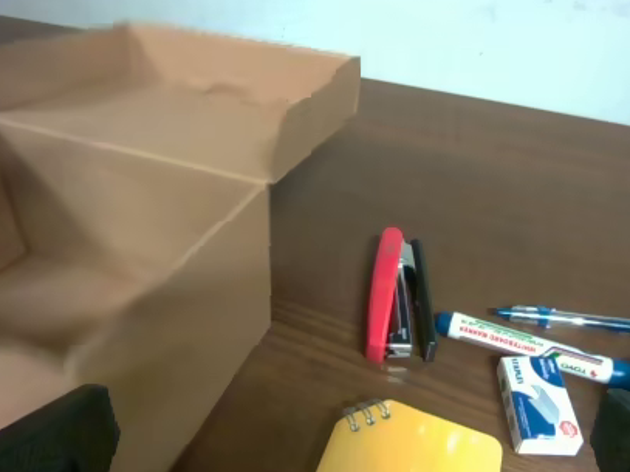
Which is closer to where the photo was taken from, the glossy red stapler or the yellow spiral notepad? the yellow spiral notepad
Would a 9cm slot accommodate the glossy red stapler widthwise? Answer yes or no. yes
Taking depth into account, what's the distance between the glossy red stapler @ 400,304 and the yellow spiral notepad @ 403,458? 9.5cm
